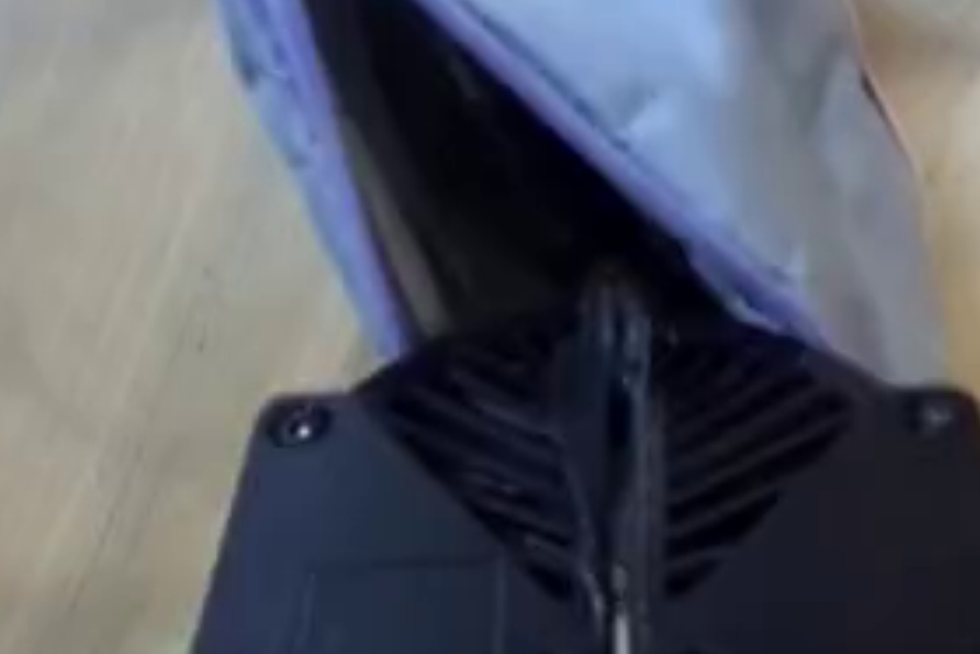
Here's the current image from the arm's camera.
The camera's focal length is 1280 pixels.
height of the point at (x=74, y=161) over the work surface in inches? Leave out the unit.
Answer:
0.0
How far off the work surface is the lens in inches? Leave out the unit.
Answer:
10.5
